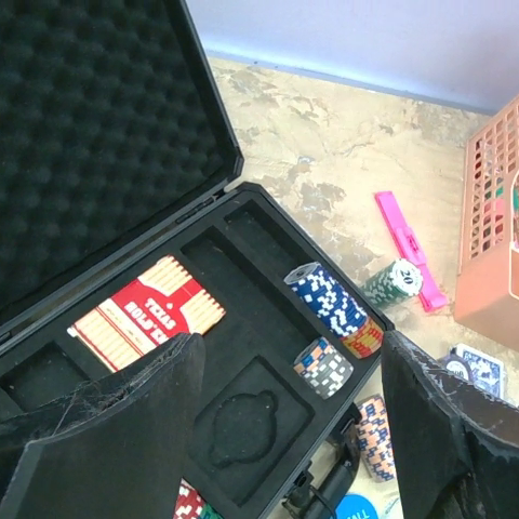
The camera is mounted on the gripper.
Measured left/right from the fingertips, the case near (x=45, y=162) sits 7.2 inches to the left.
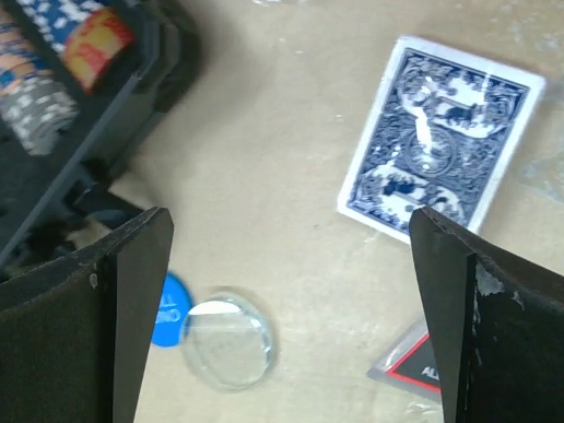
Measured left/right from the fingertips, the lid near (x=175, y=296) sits 2.9 inches to the left.
